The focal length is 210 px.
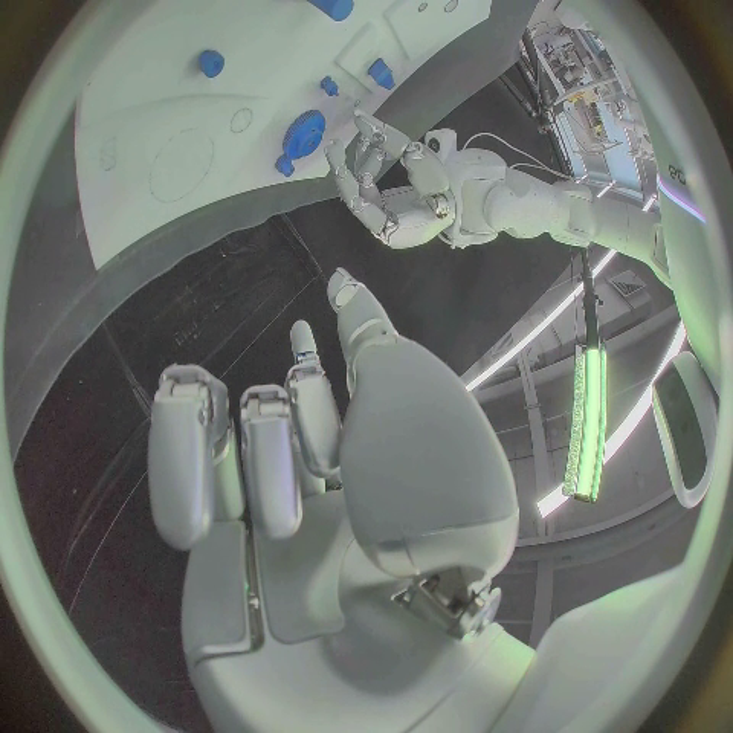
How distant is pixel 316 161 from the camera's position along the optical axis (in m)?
0.282

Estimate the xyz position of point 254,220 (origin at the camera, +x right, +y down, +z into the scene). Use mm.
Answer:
(-178, -196, 290)

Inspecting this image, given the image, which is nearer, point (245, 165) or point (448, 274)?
point (245, 165)

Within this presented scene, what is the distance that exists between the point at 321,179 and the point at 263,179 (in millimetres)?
180

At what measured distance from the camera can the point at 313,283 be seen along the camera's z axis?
1002mm

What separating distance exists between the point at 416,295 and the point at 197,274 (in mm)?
935

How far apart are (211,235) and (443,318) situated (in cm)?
99.0

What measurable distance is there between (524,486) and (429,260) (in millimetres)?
2540

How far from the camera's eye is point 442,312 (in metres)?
0.968

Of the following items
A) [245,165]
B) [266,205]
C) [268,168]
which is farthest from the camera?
[266,205]

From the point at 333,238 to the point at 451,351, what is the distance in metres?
0.777

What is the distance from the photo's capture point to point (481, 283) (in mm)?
831

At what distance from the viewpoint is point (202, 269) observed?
605 mm

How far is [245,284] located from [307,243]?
38.6cm

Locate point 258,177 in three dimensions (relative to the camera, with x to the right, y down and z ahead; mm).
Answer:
(-133, -198, 210)

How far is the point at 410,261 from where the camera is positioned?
2.862 feet

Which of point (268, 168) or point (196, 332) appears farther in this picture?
point (196, 332)

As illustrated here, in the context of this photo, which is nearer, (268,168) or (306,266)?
(268,168)

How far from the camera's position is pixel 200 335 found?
0.592 metres

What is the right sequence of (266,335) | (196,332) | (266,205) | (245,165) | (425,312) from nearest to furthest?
(245,165), (266,205), (196,332), (266,335), (425,312)

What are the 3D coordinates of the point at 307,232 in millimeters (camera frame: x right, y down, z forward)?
(-259, -530, 931)

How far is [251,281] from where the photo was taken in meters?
0.758

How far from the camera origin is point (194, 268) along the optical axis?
22.94 inches
